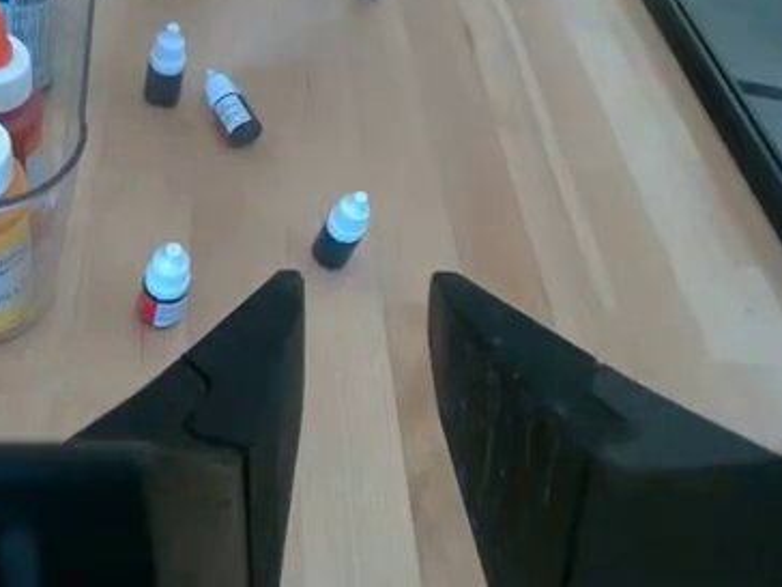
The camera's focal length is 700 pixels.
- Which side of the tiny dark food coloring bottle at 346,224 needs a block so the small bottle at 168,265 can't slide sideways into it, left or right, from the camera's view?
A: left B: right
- A: left
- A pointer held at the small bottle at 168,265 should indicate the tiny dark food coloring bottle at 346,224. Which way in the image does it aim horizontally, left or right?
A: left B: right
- B: right
